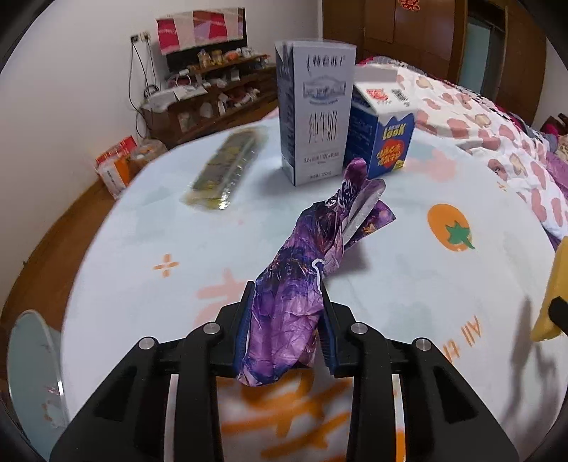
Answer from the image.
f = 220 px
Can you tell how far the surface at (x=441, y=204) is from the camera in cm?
About 18.0 centimetres
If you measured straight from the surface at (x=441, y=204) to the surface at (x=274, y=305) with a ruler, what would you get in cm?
About 19.8 centimetres
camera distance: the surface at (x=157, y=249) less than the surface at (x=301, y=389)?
No
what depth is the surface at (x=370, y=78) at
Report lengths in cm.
About 15.5 centimetres
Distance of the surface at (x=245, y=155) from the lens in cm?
About 21.0 centimetres
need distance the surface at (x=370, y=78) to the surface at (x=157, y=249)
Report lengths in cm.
About 24.3 centimetres
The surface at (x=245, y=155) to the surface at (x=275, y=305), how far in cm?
About 16.8 centimetres
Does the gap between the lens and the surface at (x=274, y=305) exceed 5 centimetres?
Yes
